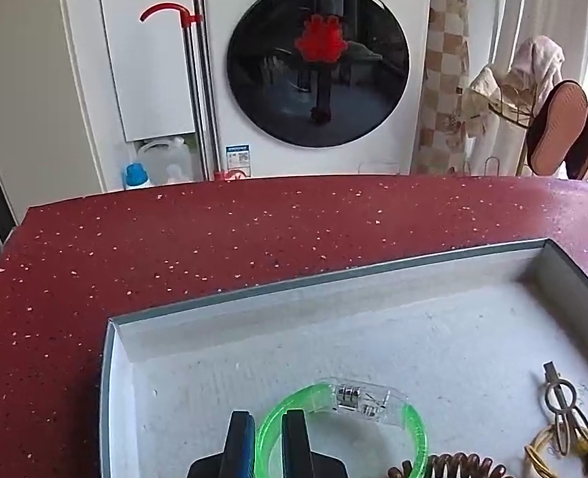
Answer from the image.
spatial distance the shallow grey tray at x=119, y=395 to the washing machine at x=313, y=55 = 1.045 m
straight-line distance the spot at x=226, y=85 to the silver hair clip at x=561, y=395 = 1.080 m
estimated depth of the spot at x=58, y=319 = 0.248 m
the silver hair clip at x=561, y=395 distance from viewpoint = 0.186 m
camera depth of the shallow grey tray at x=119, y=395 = 0.181 m
